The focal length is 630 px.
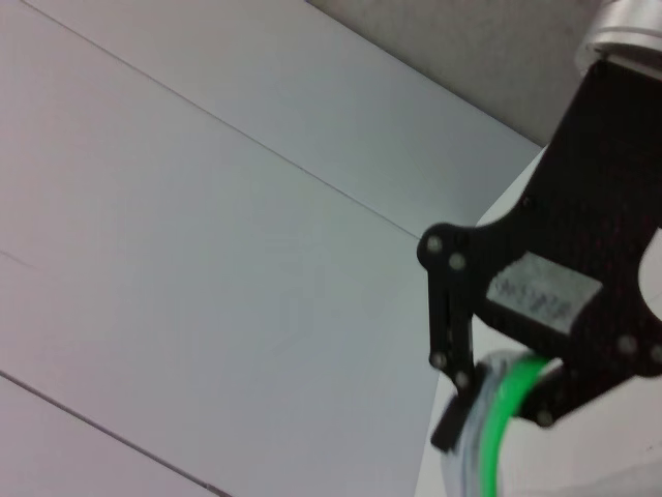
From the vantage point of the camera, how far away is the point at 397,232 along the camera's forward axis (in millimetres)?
603

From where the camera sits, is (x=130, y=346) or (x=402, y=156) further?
(x=402, y=156)

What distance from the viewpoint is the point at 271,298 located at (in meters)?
0.506

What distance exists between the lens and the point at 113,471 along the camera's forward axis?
39.7 centimetres

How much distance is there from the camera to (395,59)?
2.407 ft

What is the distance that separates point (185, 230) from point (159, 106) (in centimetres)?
12.4

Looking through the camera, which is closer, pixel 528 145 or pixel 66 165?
pixel 66 165

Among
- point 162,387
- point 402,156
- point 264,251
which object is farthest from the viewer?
point 402,156

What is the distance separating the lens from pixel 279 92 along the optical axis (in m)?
0.622

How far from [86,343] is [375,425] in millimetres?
224

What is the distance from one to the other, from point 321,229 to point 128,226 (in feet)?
0.549

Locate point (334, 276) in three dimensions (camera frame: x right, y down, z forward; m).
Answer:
(0.009, 0.022, 0.544)

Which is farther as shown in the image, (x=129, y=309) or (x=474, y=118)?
(x=474, y=118)

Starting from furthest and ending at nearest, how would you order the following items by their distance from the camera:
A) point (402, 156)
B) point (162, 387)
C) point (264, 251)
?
point (402, 156) > point (264, 251) > point (162, 387)

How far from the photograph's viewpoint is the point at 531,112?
2.488 ft

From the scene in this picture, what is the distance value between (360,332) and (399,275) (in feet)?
0.257

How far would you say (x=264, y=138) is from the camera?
0.585m

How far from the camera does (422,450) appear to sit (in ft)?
1.644

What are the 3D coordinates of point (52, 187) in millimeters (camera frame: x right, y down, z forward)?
(-201, -47, 470)

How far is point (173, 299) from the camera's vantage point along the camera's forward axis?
46.9 cm

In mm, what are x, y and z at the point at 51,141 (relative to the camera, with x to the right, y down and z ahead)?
(-209, -84, 488)

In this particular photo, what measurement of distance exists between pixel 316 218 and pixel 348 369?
141 mm

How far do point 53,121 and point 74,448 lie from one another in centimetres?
25.3
